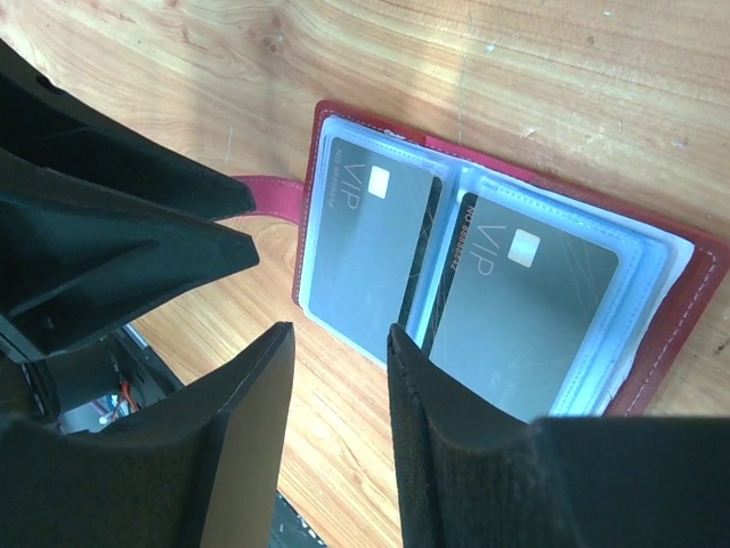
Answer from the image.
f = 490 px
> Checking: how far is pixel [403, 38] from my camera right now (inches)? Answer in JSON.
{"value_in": 7.0}
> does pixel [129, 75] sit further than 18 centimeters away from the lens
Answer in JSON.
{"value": true}
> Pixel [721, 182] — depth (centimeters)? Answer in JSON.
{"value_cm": 12.9}
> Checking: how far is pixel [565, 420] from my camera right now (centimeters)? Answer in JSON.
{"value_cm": 3.4}
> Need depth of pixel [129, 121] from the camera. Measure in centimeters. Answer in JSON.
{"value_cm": 33.7}
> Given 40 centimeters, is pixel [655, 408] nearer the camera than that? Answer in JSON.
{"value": true}
